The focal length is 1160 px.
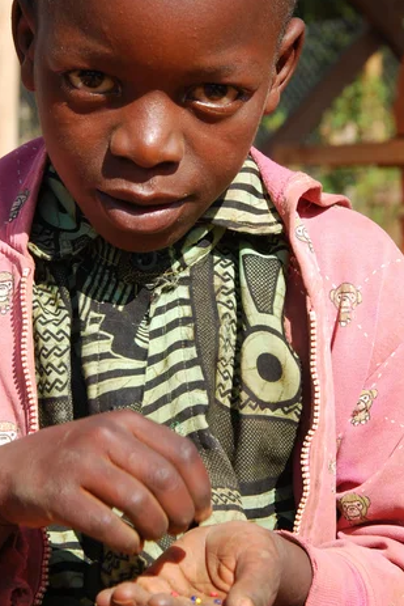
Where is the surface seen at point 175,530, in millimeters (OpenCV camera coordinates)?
(-33, 285, 1461)

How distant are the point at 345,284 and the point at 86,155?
1.60 feet

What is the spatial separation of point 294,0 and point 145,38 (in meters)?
0.36

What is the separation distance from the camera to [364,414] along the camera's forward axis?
187cm

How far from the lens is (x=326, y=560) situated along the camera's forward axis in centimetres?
173

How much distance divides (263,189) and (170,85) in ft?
1.35

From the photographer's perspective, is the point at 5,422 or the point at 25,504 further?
the point at 5,422

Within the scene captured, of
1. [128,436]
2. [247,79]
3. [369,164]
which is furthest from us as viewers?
[369,164]

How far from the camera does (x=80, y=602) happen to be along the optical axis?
1.83 m

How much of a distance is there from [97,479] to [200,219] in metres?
0.61

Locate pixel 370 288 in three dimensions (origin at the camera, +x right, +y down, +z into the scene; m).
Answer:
(0.27, -0.02, 1.88)

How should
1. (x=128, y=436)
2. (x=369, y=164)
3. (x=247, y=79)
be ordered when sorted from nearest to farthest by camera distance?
(x=128, y=436) < (x=247, y=79) < (x=369, y=164)

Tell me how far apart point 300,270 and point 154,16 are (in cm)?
50

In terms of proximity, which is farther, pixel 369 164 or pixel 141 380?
pixel 369 164

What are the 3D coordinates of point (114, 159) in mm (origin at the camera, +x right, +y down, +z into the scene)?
(-126, -206, 1653)

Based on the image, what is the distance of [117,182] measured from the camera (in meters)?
1.66

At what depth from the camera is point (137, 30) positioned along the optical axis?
158cm

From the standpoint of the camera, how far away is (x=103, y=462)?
56.4 inches

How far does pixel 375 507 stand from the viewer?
6.06 ft

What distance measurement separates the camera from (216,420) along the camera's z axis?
6.13ft

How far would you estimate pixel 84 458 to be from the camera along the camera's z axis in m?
1.44

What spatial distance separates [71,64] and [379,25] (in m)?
6.11
